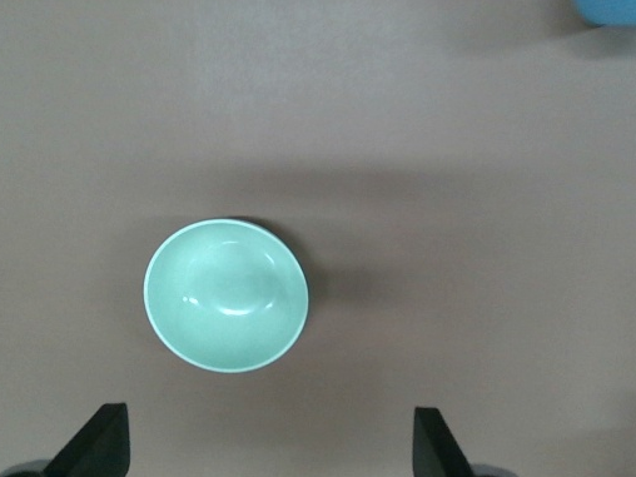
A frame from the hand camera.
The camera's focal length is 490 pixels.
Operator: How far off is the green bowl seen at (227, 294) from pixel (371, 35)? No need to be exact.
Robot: 10 inches.
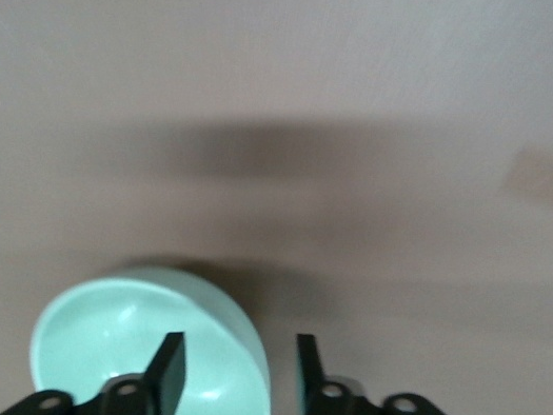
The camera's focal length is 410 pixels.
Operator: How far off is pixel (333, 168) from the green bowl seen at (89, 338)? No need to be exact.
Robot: 7 inches.
